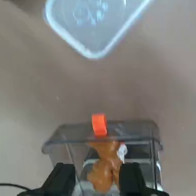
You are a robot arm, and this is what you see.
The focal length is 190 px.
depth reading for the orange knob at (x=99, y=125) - 210 mm
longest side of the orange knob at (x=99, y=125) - 27 mm
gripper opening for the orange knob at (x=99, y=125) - 15 mm
